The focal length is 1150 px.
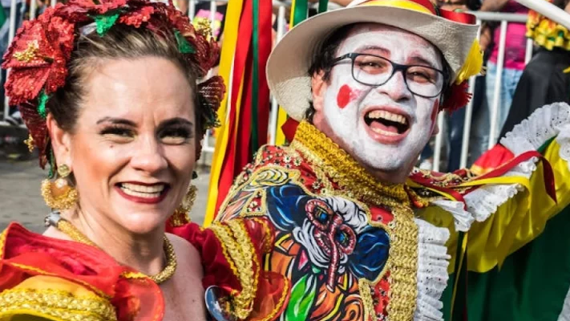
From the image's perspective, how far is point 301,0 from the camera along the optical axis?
3.71 m

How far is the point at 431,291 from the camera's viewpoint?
2.93m

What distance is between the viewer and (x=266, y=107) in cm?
363

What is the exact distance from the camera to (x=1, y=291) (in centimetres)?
205

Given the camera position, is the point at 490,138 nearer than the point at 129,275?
No

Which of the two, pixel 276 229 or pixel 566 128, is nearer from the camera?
pixel 276 229

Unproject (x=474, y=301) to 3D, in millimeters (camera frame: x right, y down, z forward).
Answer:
(572, 426, 3481)

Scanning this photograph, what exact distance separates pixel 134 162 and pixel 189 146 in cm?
14

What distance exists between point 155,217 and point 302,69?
1.19 metres

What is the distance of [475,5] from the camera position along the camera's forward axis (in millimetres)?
7833

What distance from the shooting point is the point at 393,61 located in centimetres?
298

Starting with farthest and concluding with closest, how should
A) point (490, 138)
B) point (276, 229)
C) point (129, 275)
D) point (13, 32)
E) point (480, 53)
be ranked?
point (13, 32)
point (490, 138)
point (480, 53)
point (276, 229)
point (129, 275)

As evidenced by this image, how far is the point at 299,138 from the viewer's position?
3.11 m

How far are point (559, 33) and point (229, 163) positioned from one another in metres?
3.73

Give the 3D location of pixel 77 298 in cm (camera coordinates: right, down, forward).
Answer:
(-37, 24, 204)

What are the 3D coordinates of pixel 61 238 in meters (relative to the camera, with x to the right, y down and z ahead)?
(-0.43, 0.15, 2.21)

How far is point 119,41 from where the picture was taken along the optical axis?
2220 mm

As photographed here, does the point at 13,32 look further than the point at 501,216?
Yes

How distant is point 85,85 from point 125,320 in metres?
0.45

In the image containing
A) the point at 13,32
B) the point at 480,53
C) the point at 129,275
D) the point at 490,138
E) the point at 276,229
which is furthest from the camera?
the point at 13,32

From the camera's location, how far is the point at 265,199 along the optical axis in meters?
2.83

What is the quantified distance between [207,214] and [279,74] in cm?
60

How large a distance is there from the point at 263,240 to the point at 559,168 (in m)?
1.17
